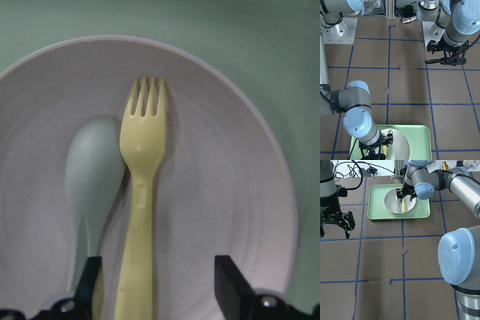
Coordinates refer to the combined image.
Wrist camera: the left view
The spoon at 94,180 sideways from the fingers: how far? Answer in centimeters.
It's 3.5cm to the left.

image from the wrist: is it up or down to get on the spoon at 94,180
Up, toward the spoon at 94,180.

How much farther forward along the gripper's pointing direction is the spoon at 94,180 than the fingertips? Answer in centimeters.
Roughly 1.8cm ahead of the tips.

